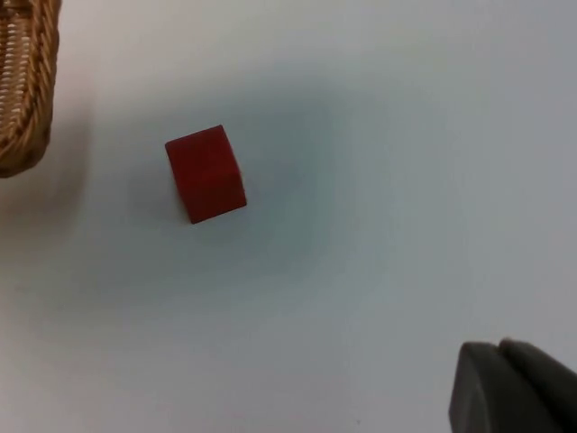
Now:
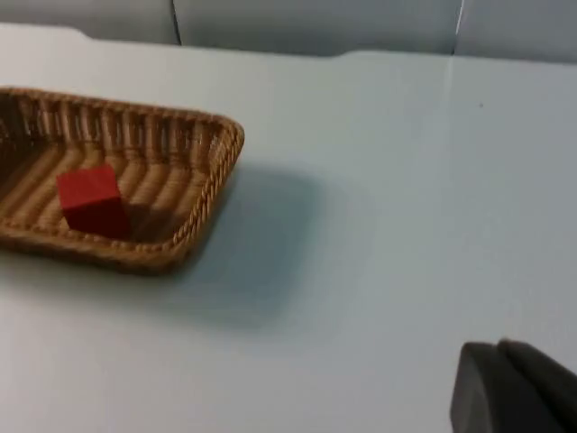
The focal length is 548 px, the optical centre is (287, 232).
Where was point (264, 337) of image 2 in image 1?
[206, 302]
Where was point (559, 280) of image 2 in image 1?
[497, 161]
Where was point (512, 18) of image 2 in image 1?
out of view
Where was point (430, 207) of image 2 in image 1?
[351, 110]
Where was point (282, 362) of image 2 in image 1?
[232, 324]
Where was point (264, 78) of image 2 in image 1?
out of view
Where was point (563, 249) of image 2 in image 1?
[495, 125]
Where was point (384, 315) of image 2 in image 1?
[327, 244]
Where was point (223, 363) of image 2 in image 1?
[168, 343]
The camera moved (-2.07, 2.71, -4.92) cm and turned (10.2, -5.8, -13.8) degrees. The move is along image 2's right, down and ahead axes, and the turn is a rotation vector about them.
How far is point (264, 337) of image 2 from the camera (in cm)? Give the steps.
Match in image 1: (206, 302)
Lens distortion: small
Corrected for the turn = (206, 302) rotated by (-10.2, 5.8, 13.8) degrees = (233, 387)
Parallax in y = 387 − 337 = 50 px
Pixels from centre = 387 − 232 = 155 px
Depth = (focal length × move down − pixels from centre × move ahead) ÷ parallax = (548 × 2.71 − 155 × (-4.92)) ÷ 50 = (1485.08 − (-762.6)) ÷ 50 = 2247.68 ÷ 50 = 45.0 cm
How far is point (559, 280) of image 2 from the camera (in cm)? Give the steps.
Match in image 1: (497, 161)
Lens distortion: small
Corrected for the turn = (497, 161) rotated by (-10.2, 5.8, 13.8) degrees = (563, 319)
Parallax in y = 319 − 280 = 39 px
Pixels from centre = 319 − 232 = 87 px
Depth = (focal length × move down − pixels from centre × move ahead) ÷ parallax = (548 × 2.71 − 87 × (-4.92)) ÷ 39 = (1485.08 − (-428.04)) ÷ 39 = 1913.12 ÷ 39 = 49.1 cm
